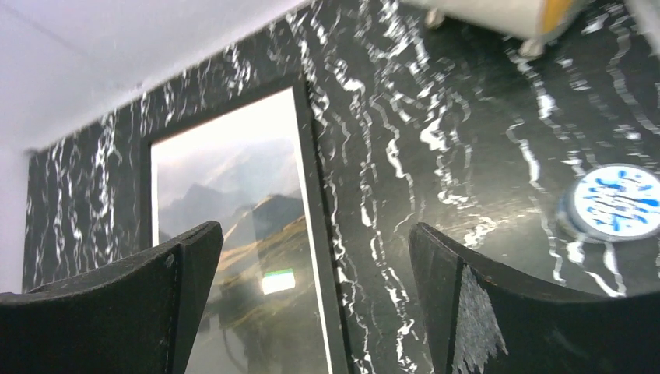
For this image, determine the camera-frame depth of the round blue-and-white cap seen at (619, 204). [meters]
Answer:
0.276 meters.
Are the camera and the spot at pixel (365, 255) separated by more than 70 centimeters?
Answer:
Nope.
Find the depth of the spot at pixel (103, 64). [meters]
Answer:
0.604 meters.
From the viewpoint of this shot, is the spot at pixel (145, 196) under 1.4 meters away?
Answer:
Yep.
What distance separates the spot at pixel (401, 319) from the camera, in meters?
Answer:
0.391 meters.
